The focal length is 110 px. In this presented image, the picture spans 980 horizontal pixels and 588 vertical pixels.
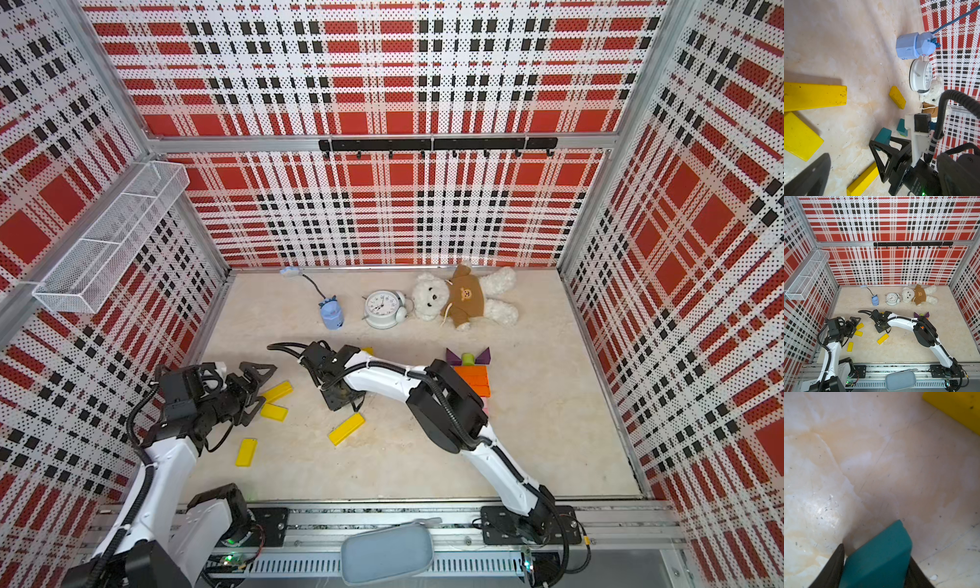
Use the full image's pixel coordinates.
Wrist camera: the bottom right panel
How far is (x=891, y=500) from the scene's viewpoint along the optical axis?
0.09 m

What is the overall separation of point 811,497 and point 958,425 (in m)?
0.13

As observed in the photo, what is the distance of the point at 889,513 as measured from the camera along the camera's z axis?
96 mm

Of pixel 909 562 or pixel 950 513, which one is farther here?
pixel 950 513

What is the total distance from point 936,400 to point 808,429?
0.09 m

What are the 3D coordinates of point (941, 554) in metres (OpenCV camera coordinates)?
(0.053, 0.055, 0.110)

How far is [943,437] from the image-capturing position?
91 millimetres

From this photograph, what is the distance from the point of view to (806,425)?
7.4 cm

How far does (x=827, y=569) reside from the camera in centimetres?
6.5

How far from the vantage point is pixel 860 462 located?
0.278 feet

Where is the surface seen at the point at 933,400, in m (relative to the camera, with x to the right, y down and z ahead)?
(0.034, -0.057, 0.079)

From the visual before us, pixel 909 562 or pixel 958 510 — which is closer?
pixel 909 562

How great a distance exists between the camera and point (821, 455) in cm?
7.9

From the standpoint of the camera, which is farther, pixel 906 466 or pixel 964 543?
pixel 964 543

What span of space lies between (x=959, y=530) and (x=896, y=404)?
0.363ft

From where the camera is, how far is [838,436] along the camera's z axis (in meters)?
0.08

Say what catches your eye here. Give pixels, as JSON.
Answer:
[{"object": "teal block", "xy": [878, 554]}]

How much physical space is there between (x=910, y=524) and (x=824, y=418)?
0.10 metres
